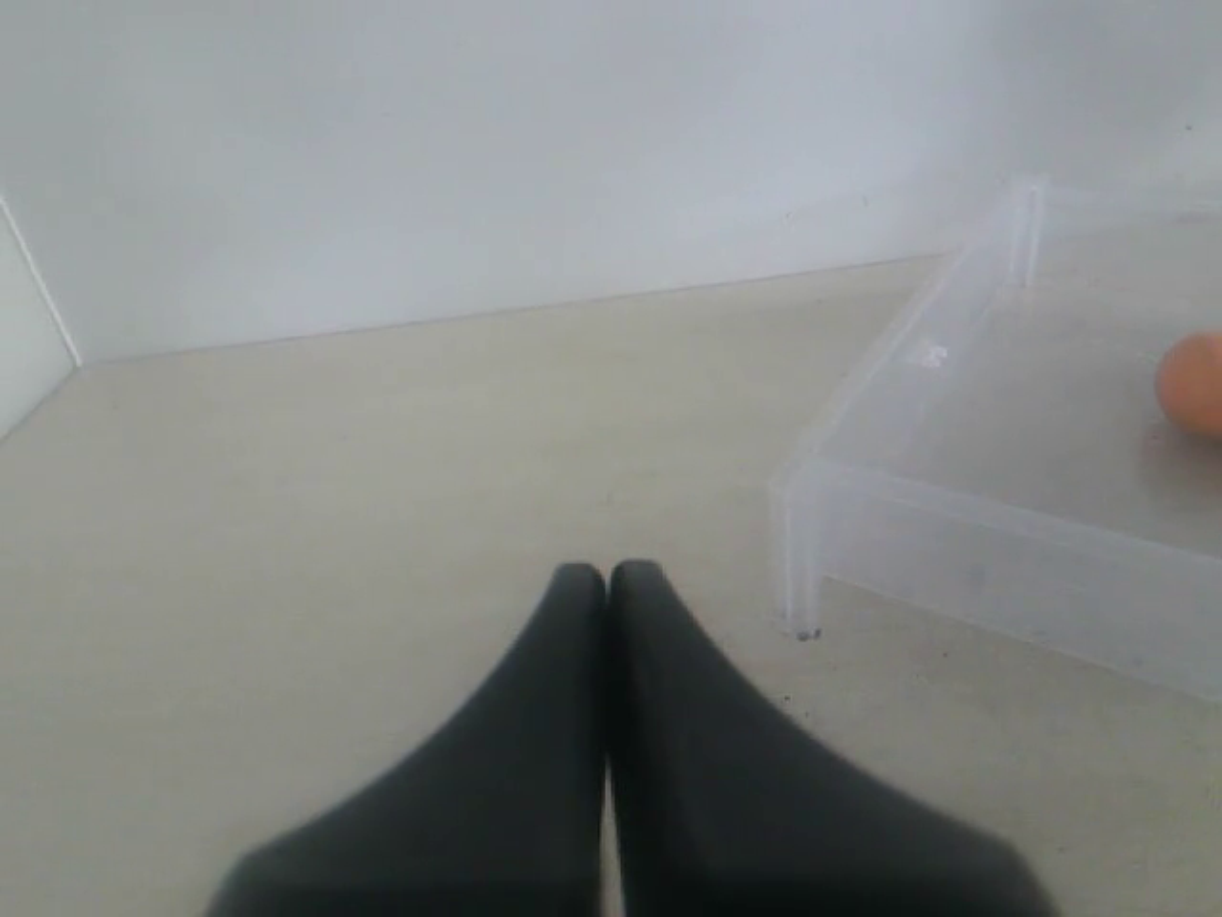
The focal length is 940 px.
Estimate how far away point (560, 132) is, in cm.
60.9
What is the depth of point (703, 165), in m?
0.624
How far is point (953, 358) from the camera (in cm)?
53.6
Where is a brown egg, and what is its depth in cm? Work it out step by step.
Position in the image: (1190, 371)
Edges: (1188, 337), (1188, 430)
Apparent span = 430 − 337 = 93 px
True span ≈ 4.4 cm
Depth = focal length × true span / apparent span = 940 × 4.4 / 93 = 44.5 cm
